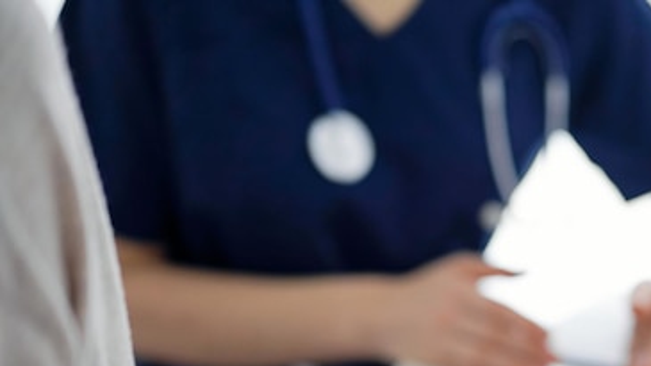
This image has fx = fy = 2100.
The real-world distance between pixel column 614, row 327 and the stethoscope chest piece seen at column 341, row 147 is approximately 0.23 metres.
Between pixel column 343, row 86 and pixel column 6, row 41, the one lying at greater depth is pixel column 343, row 86.
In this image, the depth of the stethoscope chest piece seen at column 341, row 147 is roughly 1.45 metres.
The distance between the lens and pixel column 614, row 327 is 1.40 metres.
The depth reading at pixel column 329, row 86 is 1.44 metres.
